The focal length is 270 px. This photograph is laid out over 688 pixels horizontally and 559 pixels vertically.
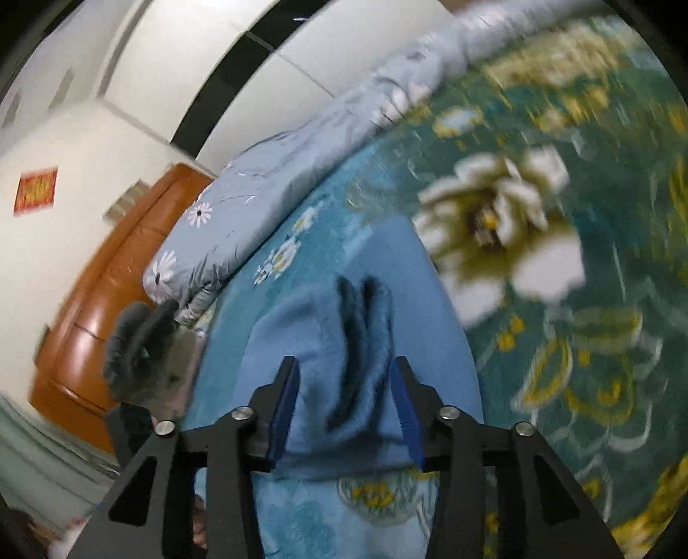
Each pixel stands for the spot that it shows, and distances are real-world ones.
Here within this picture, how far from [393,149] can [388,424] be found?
36.3cm

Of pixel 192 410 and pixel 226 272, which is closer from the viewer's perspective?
pixel 192 410

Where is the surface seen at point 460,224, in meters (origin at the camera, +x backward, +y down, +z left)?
(-0.176, -0.052, -0.088)

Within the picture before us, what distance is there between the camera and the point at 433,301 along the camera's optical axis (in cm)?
13.4

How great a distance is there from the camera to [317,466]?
0.471 feet

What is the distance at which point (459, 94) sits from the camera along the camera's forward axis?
27.8 centimetres

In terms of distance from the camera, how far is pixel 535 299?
11.0 centimetres

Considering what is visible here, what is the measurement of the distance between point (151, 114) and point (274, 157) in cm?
140.6

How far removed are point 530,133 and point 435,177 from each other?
0.11m

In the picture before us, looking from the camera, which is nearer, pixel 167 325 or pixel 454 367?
pixel 454 367

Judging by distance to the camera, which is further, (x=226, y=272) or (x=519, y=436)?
(x=226, y=272)

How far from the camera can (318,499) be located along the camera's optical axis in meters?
0.15

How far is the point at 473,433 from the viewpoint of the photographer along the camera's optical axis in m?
0.06

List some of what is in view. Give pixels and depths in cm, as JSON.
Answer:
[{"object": "waistband", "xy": [361, 327], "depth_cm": 14.3}]

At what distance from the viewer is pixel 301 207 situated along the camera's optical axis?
541 millimetres

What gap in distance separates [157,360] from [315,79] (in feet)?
5.77

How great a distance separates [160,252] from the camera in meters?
0.91

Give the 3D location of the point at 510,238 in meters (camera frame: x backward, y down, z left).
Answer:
(-0.138, -0.035, -0.105)
